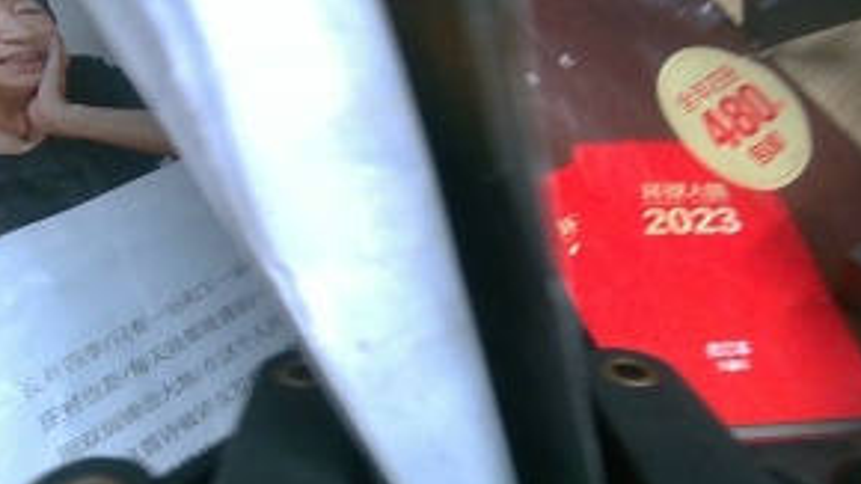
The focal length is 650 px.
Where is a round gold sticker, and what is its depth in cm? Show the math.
Location: (731, 108)
Opposite edges: (673, 53), (797, 177)
Apparent size = sqrt((797 - 673)**2 + (177 - 53)**2) = 175 px
True size ~ 4.4 cm
Distance = focal length * true size / apparent size = 650 * 4.4 / 175 = 16.3 cm
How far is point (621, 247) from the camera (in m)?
0.141
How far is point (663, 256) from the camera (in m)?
0.142
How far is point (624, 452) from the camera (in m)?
0.065
